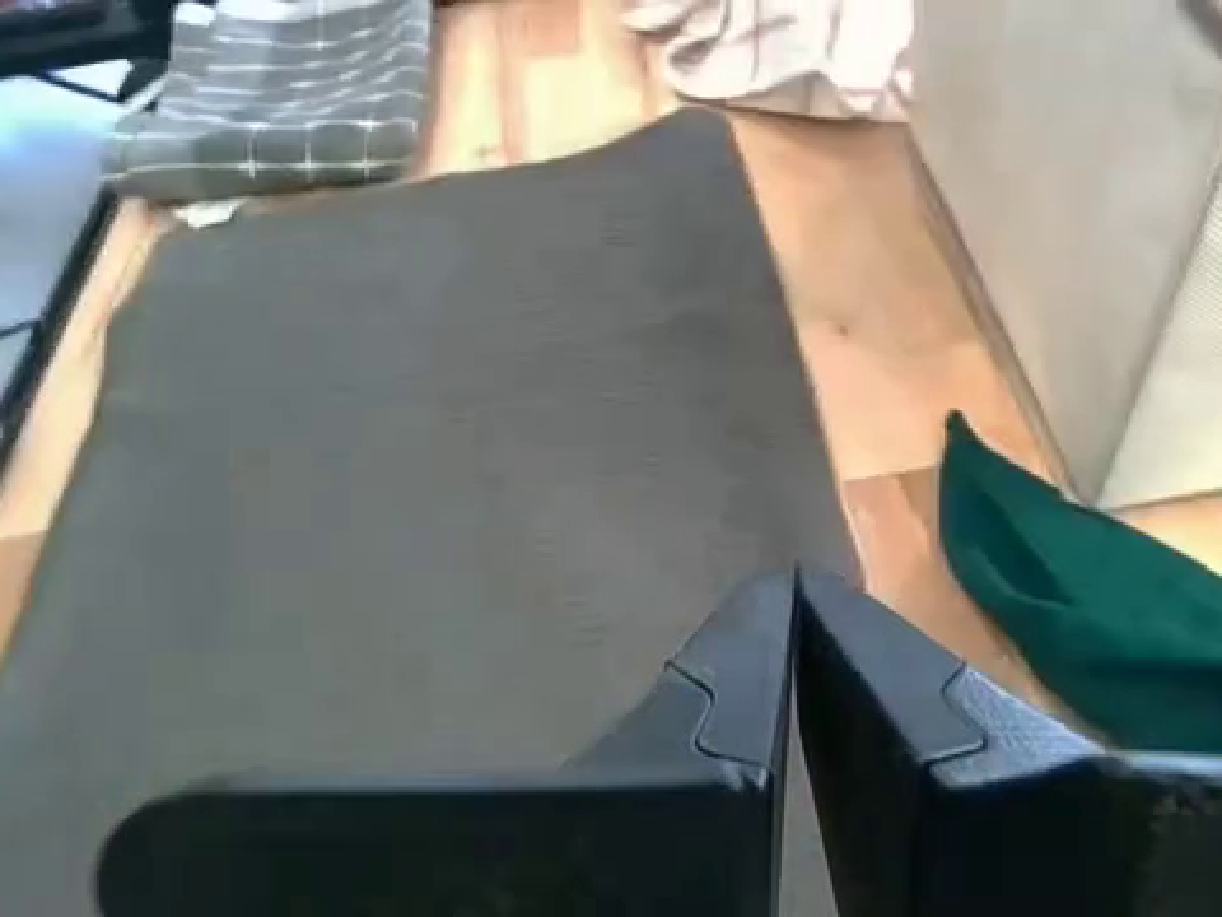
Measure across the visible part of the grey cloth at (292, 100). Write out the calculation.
Actual span ≈ 18.1 cm
Edges: (161, 100), (426, 100)
Span in pixels = 426 - 161 = 265 px
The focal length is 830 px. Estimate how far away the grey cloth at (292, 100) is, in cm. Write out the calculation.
Depth = focal length * actual span / span in pixels = 830 * 18.1 / 265 = 56.7 cm
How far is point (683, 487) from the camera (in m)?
0.365
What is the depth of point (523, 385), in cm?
40.8
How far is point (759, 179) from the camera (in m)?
0.489
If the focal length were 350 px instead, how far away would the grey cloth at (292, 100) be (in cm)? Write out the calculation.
Depth = focal length * actual span / span in pixels = 350 * 18.1 / 265 = 23.9 cm
